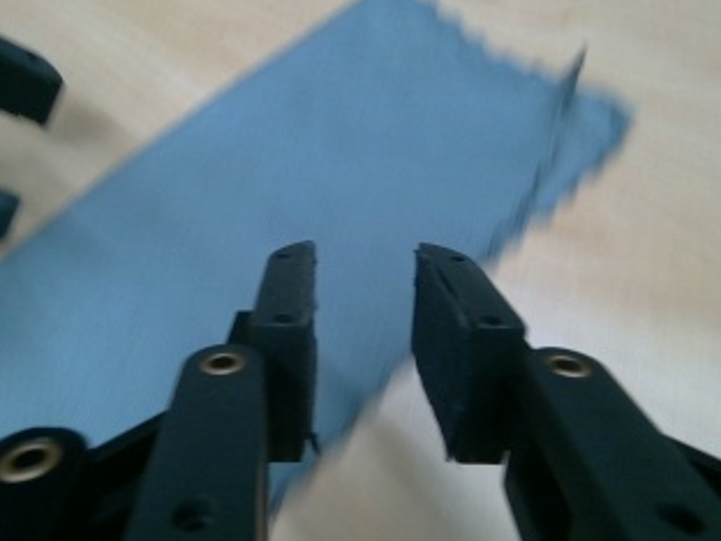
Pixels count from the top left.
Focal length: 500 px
Question: Point (x=125, y=58) vs point (x=699, y=438): is the first one farther from the camera? Answer yes or no.
Answer: Yes

Question: Point (x=176, y=484) vs point (x=426, y=273): is the first one farther from the camera? Answer yes or no.
Answer: No

Question: Point (x=373, y=299) vs point (x=474, y=105): is the first one farther from the camera? Answer yes or no.
Answer: No

Question: Could you check if point (x=581, y=202) is closer to the camera than 7.1 centimetres? Answer yes or no.
Answer: No

